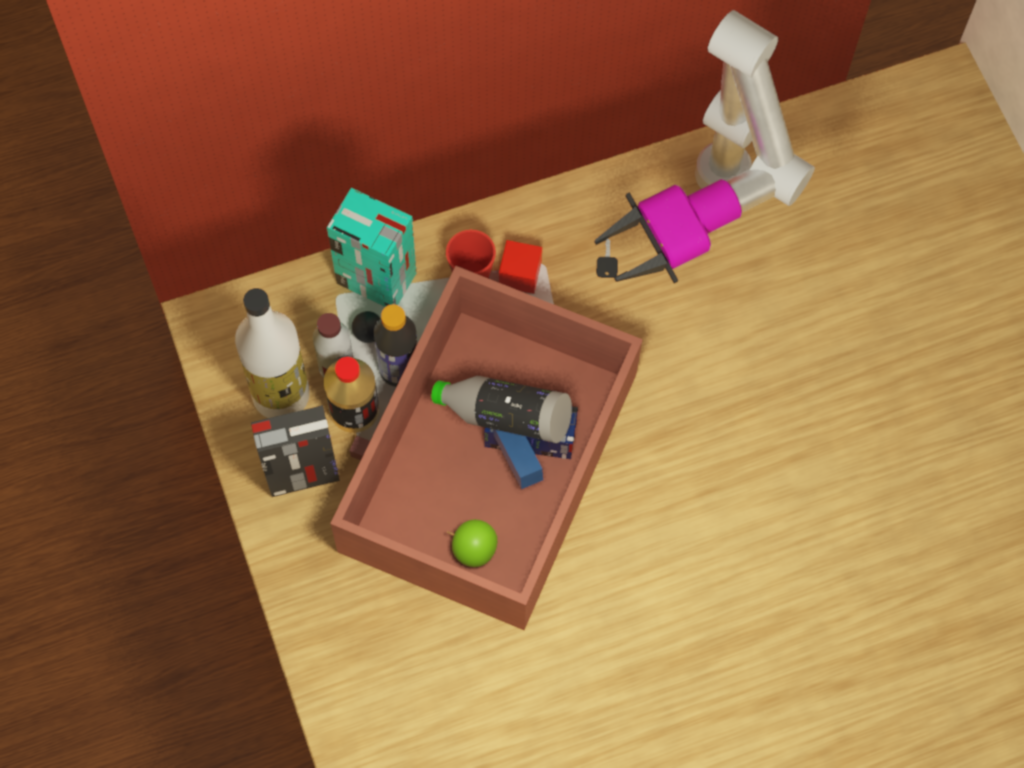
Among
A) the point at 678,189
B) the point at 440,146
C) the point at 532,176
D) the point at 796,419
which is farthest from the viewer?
the point at 532,176

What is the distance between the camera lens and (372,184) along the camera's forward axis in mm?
3168

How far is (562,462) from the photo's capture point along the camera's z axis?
261.4cm

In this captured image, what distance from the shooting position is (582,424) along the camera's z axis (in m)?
2.634

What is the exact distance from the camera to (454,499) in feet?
8.508

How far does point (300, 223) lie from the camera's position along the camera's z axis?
3200mm

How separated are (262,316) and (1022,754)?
1.077 metres

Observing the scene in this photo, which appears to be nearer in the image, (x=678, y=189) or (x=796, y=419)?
(x=678, y=189)

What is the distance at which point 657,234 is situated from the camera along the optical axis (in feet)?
8.078

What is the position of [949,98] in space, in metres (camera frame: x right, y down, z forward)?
(0.617, -0.402, 2.826)

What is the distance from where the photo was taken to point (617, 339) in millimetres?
2558

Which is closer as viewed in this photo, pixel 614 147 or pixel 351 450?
pixel 351 450

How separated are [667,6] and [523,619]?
1020 millimetres

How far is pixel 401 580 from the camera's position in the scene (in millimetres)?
2556

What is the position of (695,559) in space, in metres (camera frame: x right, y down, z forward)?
(0.235, 0.225, 2.569)

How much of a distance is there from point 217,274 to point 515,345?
30.15 inches

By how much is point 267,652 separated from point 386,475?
0.752m
